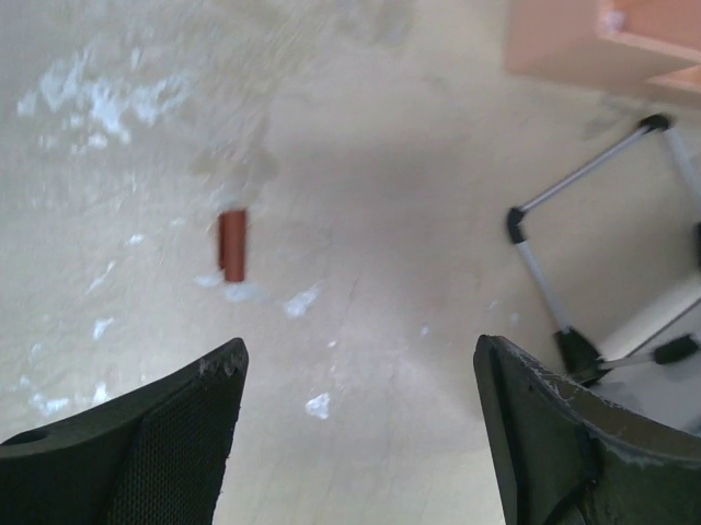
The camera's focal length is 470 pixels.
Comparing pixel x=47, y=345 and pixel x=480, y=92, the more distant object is pixel x=480, y=92.
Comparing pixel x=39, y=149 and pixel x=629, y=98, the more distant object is pixel x=629, y=98.
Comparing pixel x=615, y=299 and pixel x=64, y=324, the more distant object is pixel x=615, y=299.
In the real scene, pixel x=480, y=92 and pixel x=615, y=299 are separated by 19.6 cm, point to point.
